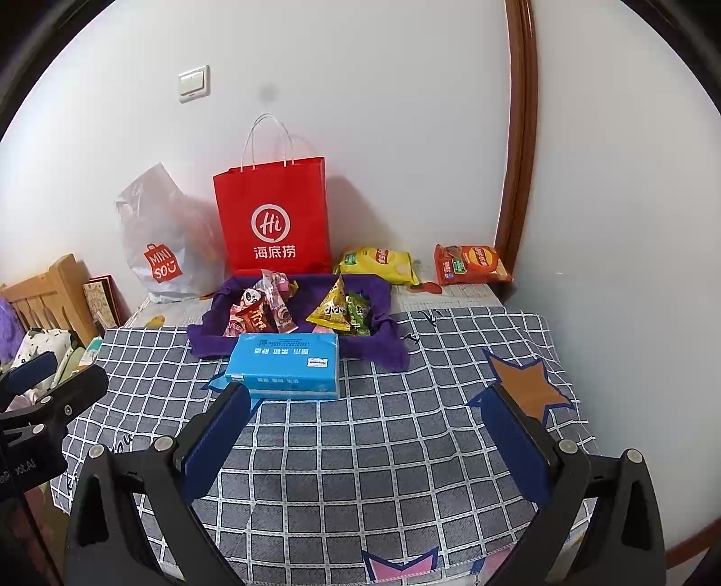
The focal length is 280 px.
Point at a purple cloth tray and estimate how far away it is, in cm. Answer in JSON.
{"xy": [216, 334], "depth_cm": 44.8}
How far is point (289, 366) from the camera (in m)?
0.35
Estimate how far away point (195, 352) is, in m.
0.40
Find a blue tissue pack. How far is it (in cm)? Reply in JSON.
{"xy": [284, 365], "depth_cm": 34.6}
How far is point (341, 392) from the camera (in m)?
0.38
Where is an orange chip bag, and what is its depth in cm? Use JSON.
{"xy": [471, 264], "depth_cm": 63.3}
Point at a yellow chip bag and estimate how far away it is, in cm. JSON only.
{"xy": [379, 264], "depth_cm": 61.7}
